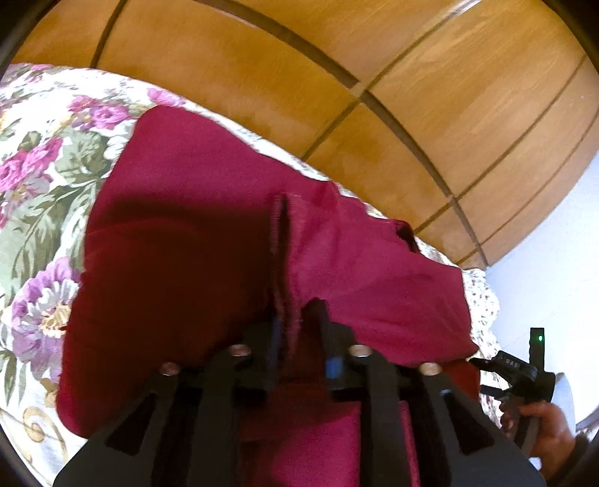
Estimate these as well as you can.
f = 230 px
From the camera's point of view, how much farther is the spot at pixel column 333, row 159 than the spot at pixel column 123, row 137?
Around 268 millimeters.
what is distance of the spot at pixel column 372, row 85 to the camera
Around 285 millimeters.
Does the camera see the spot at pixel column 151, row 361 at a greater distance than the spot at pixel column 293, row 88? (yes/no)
No.
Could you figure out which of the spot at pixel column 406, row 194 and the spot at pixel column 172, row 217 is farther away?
The spot at pixel column 406, row 194.
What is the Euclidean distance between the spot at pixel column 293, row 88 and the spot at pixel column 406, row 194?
Around 334 millimeters.
